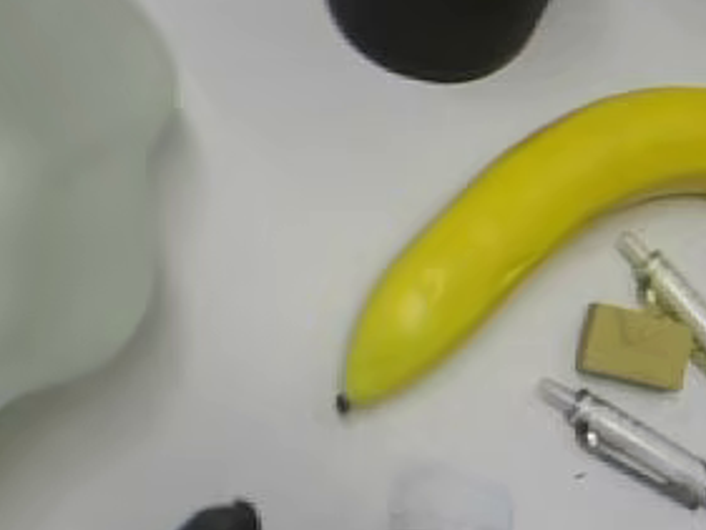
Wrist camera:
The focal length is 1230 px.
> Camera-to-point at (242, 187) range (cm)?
About 38 centimeters from the camera.
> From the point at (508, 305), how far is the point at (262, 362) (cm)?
Straight line: 8 centimeters.
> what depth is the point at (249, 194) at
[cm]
Roughly 38 centimeters.
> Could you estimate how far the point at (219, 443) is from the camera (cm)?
Maybe 35 centimeters.
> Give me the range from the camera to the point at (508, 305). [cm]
It's 38 centimeters away.
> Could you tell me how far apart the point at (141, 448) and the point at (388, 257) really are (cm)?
approx 9 centimeters
